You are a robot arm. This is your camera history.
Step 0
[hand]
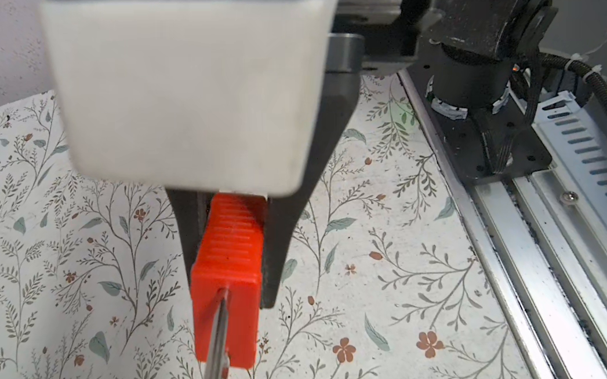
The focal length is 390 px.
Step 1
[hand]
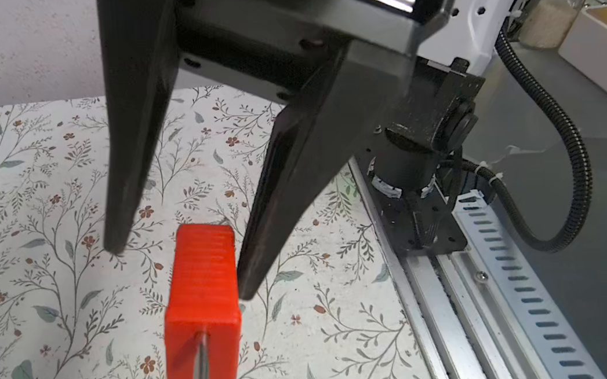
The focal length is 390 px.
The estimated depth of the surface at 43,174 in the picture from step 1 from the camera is 0.466 meters.
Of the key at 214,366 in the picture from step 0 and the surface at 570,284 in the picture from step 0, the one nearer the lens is the key at 214,366 in the picture from step 0.
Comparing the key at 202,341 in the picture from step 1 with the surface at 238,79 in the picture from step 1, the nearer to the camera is the key at 202,341 in the picture from step 1.
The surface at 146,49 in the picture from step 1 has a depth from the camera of 0.102 meters.
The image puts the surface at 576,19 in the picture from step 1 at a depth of 0.710 meters.
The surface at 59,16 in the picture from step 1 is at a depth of 0.572 meters.
